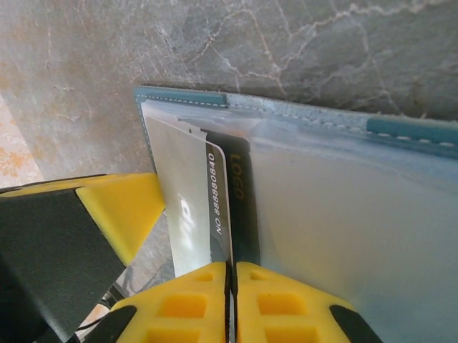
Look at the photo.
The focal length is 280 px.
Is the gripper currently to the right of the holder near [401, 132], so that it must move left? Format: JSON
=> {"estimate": false}
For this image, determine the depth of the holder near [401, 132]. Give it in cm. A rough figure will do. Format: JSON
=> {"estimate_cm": 5}
